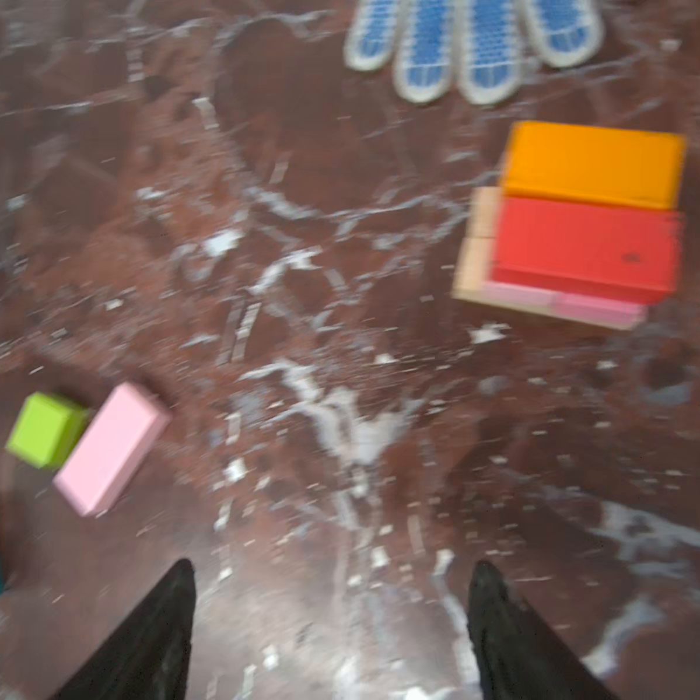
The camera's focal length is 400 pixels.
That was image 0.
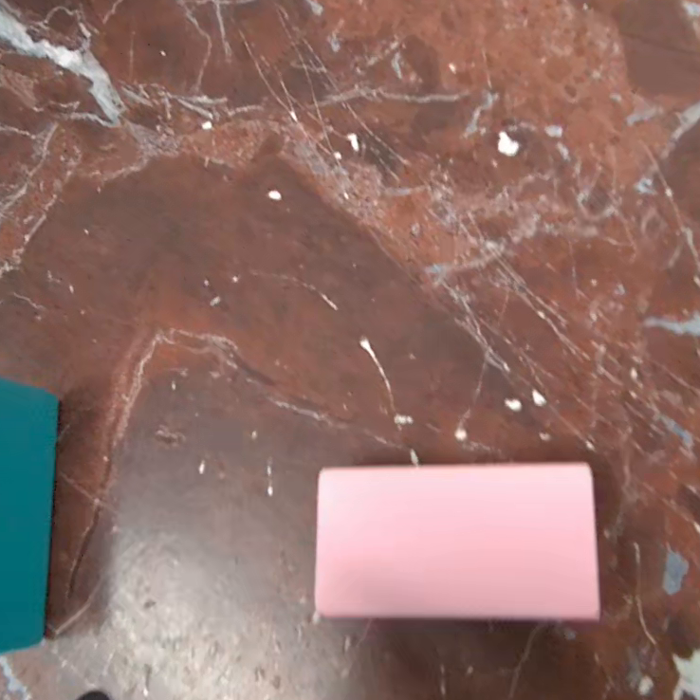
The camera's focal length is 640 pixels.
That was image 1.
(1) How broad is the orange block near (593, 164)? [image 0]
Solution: 2.9cm
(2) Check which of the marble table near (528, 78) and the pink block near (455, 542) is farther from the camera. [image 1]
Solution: the marble table
